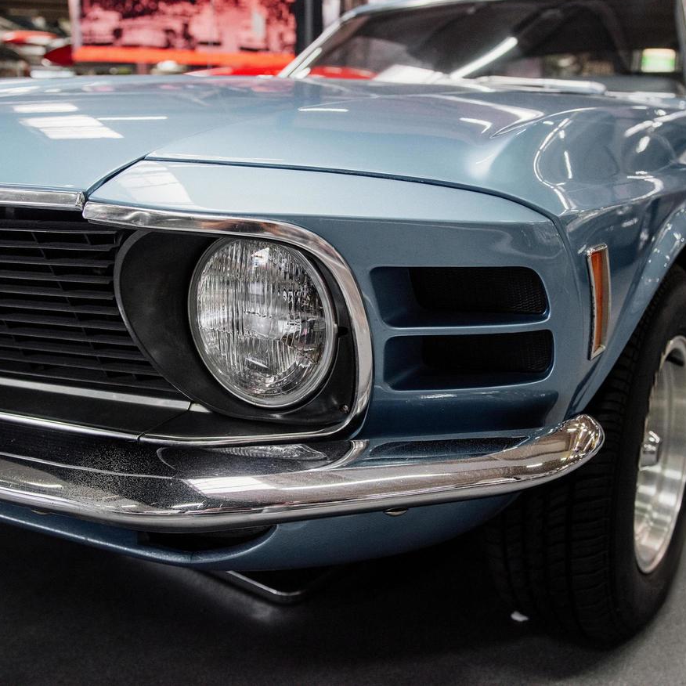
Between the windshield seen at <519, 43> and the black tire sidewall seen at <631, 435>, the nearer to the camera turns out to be the black tire sidewall.
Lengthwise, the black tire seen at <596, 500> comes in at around 0.64 m.
